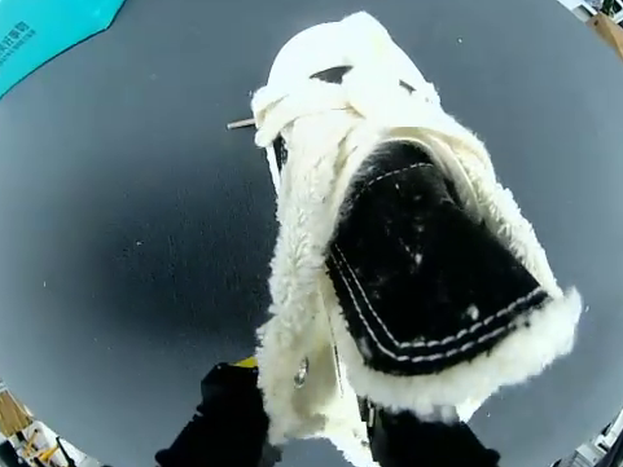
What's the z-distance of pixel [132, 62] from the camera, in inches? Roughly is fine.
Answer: Estimated at 6 inches.
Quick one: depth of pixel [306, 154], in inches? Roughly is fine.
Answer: Approximately 3 inches.
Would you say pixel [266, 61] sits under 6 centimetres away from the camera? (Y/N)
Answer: N.
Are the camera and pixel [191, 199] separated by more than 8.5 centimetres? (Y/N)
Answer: Y.
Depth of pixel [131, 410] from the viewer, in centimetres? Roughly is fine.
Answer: The depth is 16 centimetres.
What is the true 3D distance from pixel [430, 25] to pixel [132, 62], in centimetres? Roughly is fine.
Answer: approx 25 centimetres
